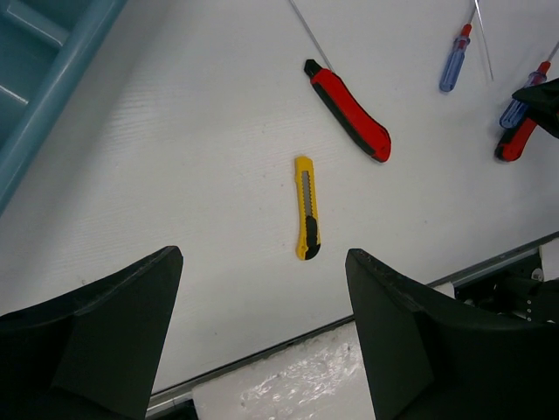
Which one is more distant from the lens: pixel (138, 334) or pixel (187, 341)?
pixel (187, 341)

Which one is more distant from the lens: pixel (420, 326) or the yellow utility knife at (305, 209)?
yellow utility knife at (305, 209)

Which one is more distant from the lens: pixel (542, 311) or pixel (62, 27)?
pixel (542, 311)

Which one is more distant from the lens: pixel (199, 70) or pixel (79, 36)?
pixel (199, 70)

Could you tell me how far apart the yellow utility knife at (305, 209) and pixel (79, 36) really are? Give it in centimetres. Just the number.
28.0

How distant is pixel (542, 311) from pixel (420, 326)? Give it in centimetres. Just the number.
52.2

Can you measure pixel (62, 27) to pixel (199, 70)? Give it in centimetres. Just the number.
13.1

